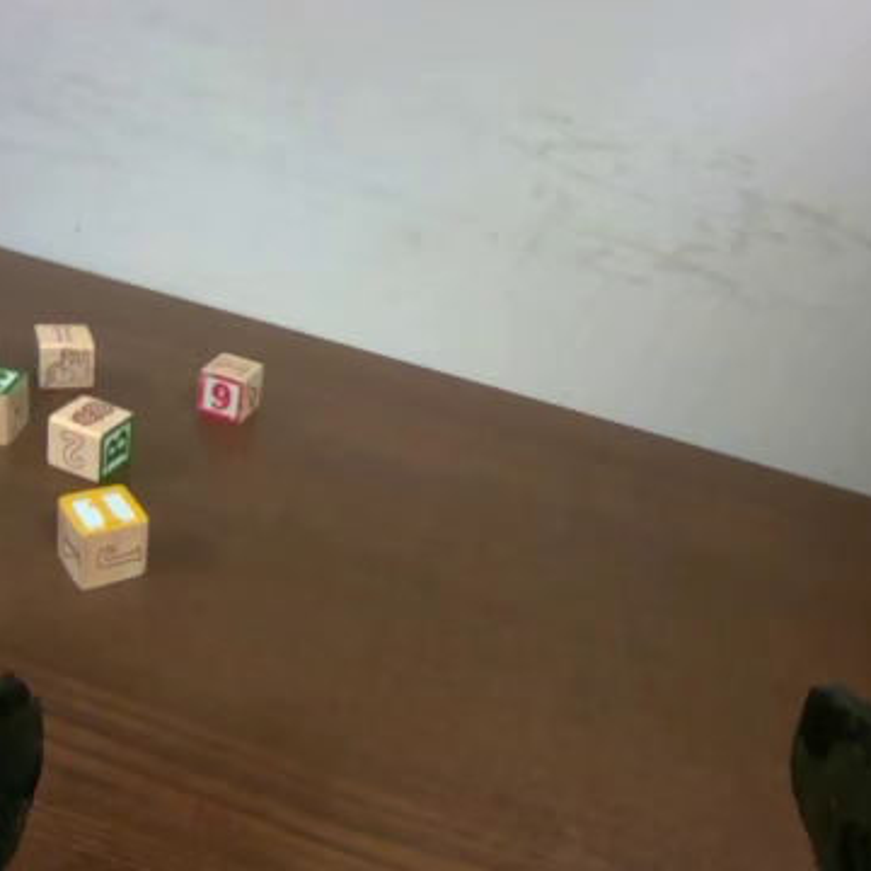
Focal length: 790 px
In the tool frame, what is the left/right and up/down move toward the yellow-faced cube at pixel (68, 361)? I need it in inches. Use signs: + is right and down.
-8.2, 3.3
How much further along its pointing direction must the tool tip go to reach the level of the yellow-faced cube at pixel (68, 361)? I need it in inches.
14.6
